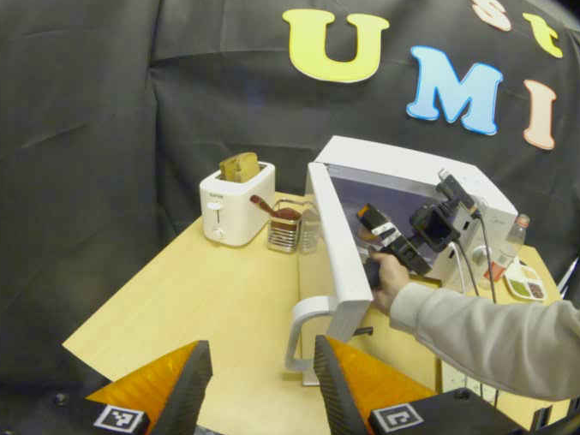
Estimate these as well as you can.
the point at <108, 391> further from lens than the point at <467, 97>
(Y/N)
N

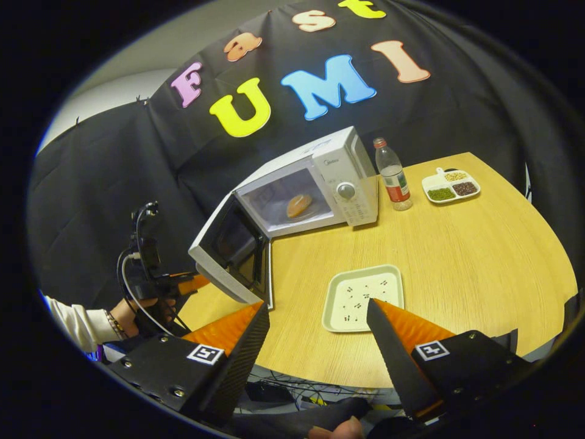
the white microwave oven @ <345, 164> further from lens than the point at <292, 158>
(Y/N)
N

